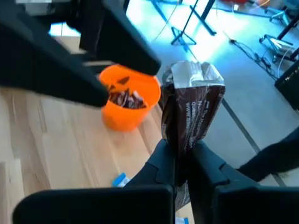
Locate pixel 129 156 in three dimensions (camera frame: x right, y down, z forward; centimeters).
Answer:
(-4.6, 10.8, 49.6)

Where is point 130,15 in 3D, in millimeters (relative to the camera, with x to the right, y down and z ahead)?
(-239, -1246, 2612)

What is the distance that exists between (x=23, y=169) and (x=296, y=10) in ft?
17.996

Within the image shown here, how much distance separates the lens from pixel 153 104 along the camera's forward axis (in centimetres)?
46.0

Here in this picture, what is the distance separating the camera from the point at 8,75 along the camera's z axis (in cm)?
9.8

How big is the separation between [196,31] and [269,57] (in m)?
1.280

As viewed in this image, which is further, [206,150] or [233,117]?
[233,117]

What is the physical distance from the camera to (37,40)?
0.086 m

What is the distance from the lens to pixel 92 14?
0.460 ft

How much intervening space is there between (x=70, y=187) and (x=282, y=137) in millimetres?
2264

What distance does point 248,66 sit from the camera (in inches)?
107.47

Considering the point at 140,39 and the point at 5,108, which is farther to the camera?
the point at 5,108

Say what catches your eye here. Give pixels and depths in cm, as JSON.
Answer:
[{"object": "dark brown candy bar", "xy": [190, 118], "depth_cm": 8.4}]

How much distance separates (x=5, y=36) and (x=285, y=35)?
446.8 centimetres

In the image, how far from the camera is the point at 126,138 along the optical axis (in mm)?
524

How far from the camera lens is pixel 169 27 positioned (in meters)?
2.727

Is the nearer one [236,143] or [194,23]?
[236,143]

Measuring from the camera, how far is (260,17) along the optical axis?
4145 millimetres
